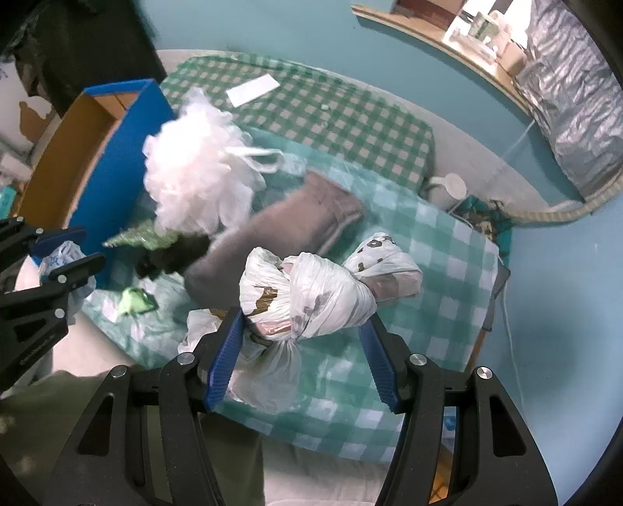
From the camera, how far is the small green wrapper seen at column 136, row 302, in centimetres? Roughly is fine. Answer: 26 cm
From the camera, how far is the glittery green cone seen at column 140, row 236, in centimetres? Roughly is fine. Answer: 24 cm
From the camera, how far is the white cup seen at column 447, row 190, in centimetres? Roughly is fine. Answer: 81 cm
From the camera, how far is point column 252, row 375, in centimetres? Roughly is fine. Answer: 10 cm
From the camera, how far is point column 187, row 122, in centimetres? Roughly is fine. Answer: 22 cm
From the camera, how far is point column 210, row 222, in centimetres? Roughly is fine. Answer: 25 cm
